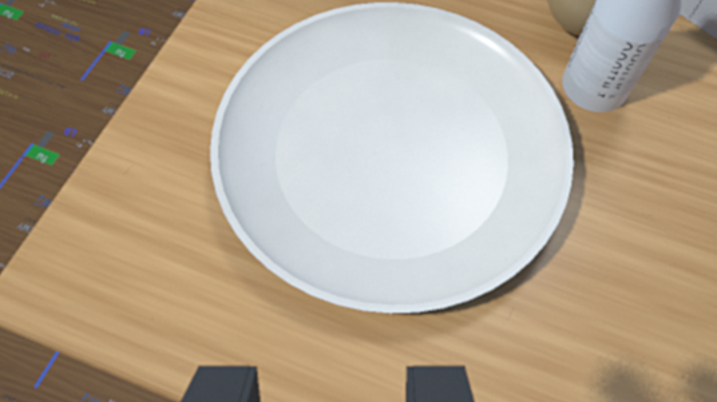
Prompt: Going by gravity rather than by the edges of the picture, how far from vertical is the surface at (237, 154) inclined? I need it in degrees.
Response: 64

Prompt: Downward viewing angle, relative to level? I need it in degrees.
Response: 63

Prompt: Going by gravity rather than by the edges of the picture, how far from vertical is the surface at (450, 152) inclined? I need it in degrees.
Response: 90

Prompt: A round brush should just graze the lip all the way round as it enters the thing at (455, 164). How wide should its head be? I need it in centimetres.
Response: 20.1

